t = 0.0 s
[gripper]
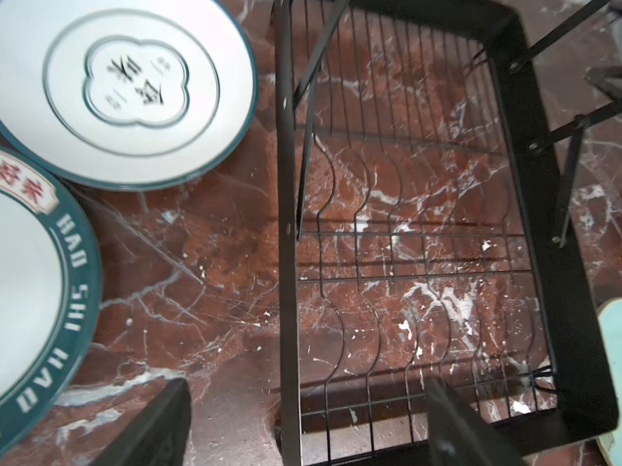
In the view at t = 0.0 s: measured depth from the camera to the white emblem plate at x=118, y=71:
25.5 cm
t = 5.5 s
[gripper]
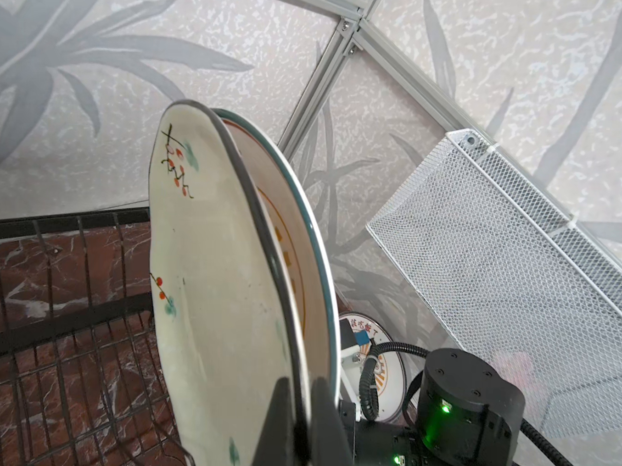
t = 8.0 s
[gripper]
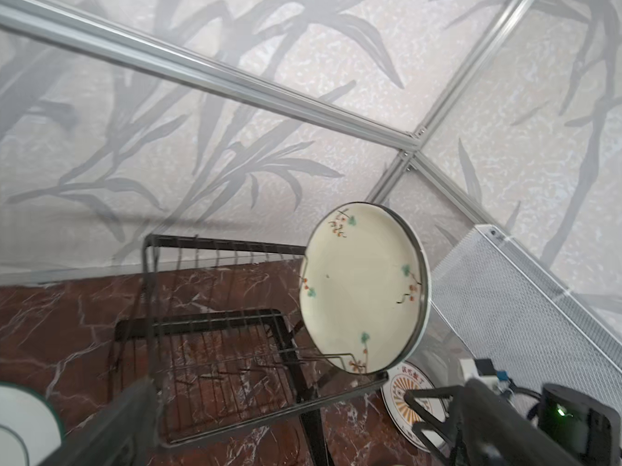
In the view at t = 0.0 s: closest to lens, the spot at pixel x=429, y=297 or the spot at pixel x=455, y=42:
the spot at pixel x=429, y=297
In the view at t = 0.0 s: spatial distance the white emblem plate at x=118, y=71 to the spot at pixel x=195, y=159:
10.0 cm
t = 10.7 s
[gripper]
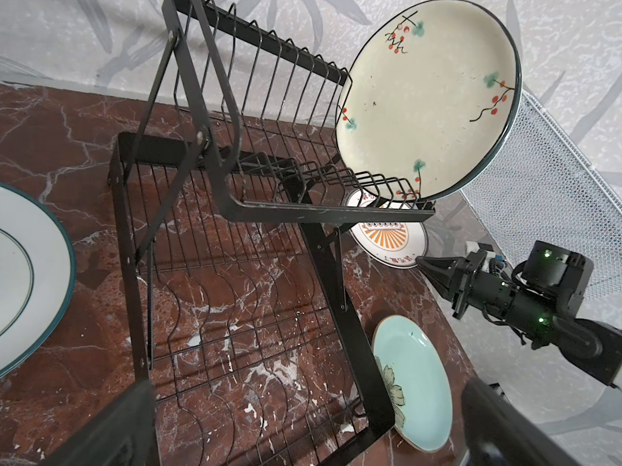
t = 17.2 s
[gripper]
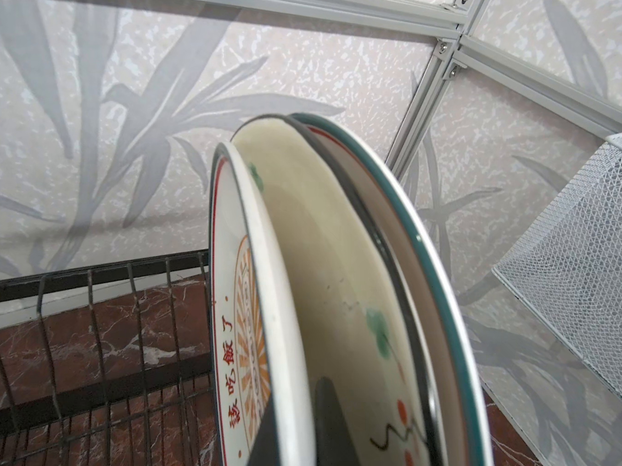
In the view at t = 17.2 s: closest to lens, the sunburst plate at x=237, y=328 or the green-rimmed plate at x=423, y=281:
the green-rimmed plate
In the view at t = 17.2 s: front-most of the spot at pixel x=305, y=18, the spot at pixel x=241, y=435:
the spot at pixel x=241, y=435
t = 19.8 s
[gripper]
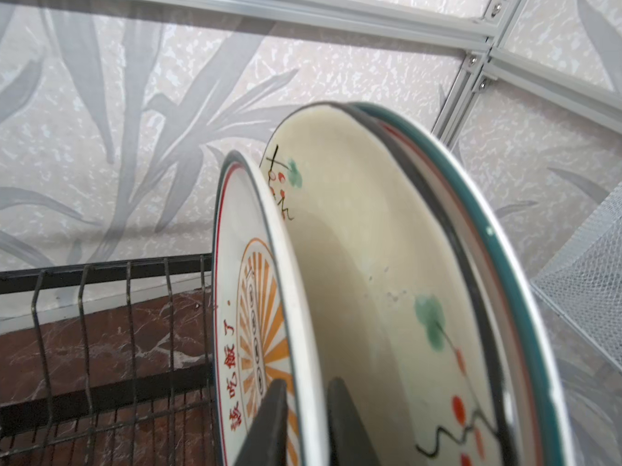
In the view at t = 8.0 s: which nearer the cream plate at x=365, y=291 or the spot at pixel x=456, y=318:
the cream plate at x=365, y=291
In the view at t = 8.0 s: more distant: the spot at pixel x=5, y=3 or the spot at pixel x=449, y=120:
the spot at pixel x=449, y=120
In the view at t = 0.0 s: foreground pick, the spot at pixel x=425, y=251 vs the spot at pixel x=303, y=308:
the spot at pixel x=303, y=308
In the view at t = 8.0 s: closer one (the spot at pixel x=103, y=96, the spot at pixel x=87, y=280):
the spot at pixel x=103, y=96
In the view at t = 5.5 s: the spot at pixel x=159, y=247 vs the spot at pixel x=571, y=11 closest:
the spot at pixel x=159, y=247
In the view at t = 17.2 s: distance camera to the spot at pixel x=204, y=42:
32.7 cm
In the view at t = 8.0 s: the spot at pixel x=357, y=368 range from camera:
37.5 cm
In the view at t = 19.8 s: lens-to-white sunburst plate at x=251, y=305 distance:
17.4 cm
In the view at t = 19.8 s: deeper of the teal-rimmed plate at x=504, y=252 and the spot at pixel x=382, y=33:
the spot at pixel x=382, y=33
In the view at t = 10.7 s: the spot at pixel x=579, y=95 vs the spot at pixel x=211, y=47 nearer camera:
the spot at pixel x=211, y=47
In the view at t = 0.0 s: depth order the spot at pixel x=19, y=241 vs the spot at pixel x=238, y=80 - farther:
the spot at pixel x=238, y=80
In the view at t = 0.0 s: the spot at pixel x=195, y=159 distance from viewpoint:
24.8 cm
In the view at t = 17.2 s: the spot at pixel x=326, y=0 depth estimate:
32.6 cm
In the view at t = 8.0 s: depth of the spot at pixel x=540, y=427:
37.7 cm
